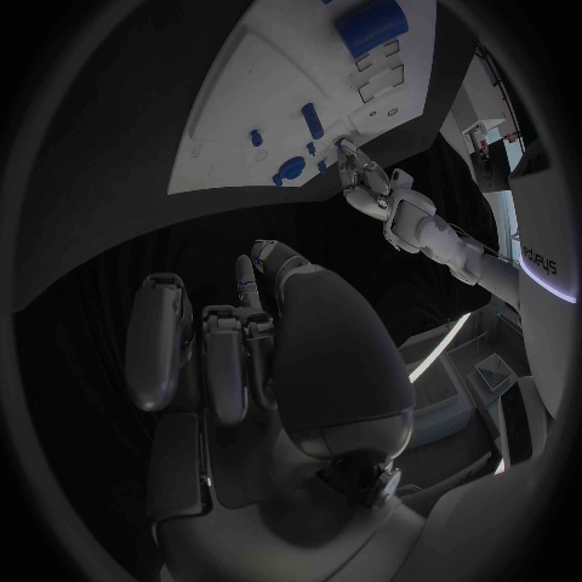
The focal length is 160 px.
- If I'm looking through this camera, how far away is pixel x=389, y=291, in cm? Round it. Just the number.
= 92
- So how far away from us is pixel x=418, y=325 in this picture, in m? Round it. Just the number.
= 1.05
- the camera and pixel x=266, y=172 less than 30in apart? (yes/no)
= yes
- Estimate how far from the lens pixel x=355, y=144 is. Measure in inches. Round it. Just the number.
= 12
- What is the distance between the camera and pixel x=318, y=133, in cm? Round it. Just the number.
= 16
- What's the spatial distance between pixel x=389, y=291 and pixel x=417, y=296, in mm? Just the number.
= 258
